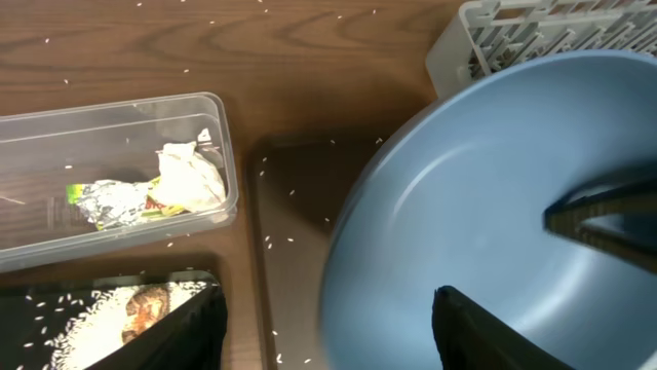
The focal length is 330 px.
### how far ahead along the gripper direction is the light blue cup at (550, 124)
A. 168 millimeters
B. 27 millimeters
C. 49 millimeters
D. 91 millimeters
D.

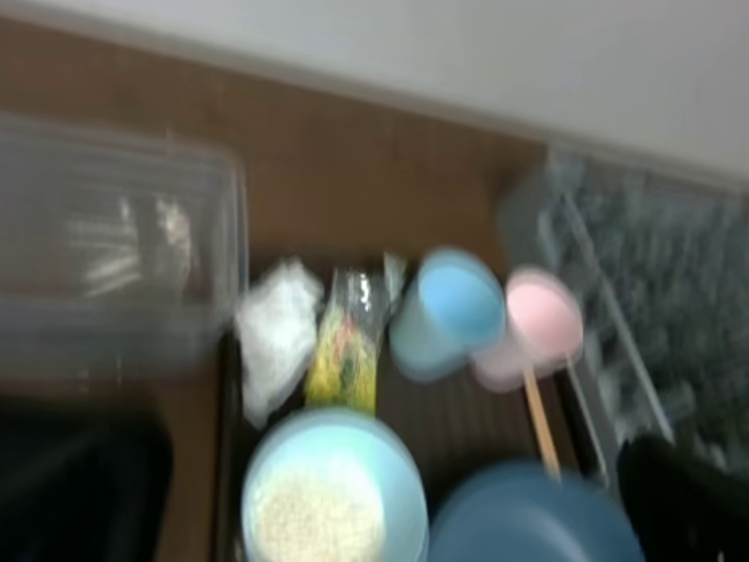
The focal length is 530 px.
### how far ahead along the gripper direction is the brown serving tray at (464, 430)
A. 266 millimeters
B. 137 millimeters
A.

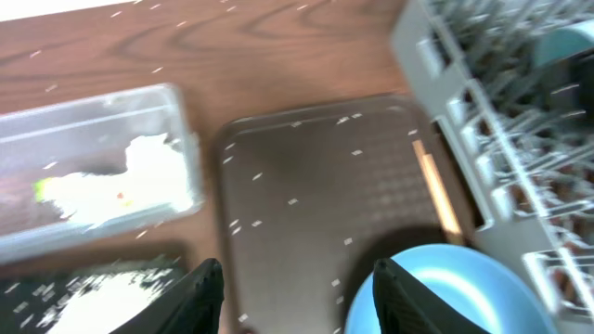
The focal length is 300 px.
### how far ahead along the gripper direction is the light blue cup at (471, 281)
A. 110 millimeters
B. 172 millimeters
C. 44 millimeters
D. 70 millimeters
B.

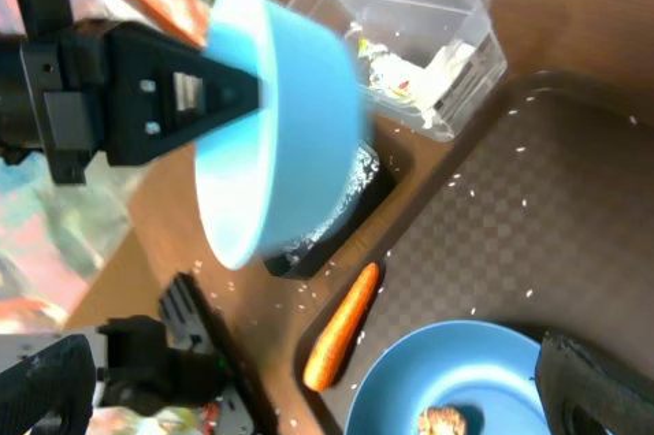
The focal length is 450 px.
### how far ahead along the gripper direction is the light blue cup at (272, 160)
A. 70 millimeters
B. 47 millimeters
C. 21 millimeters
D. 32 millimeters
A.

